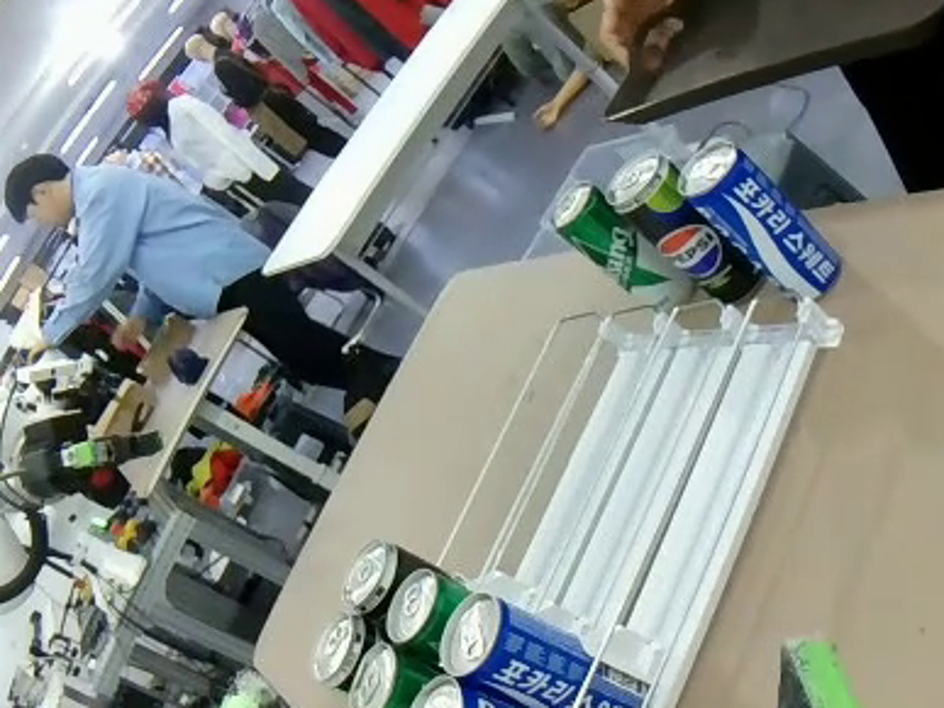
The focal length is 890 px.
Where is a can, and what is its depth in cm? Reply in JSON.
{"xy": [728, 184], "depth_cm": 57.9}
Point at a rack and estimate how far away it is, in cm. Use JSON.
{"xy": [620, 538], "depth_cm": 65.7}
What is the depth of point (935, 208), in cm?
59.5
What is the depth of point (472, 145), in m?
4.430
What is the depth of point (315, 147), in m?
4.219
